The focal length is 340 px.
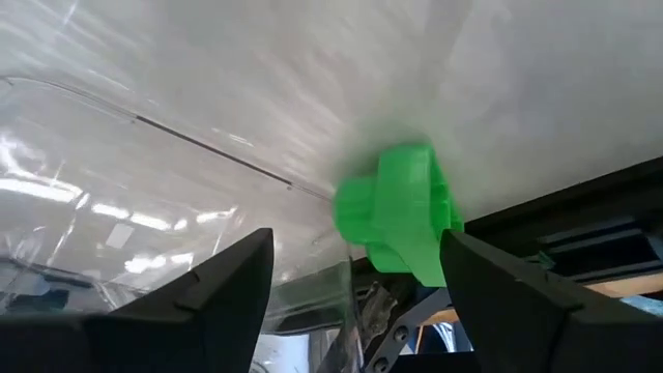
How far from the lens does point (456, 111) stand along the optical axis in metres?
0.100

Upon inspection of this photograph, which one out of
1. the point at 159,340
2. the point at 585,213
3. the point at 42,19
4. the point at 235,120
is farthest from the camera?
the point at 585,213

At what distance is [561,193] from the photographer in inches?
5.20

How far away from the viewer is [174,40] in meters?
0.082

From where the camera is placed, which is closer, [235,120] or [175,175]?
[235,120]

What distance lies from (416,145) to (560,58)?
0.147 feet

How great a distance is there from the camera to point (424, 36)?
8.0 cm

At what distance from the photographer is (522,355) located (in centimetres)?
7.2

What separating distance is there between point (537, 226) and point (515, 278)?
0.080 m

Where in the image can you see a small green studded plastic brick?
(399, 211)

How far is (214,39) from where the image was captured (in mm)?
82

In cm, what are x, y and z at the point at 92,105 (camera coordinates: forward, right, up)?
(10.1, -7.2, 2.5)

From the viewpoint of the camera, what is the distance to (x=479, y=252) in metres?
0.088

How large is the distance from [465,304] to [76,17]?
0.409ft

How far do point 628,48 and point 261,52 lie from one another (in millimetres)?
91

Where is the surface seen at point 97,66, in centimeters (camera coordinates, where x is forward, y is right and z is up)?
(8.8, -6.2, 3.2)

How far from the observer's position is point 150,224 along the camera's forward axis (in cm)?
16.7

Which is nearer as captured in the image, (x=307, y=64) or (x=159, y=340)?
(x=159, y=340)
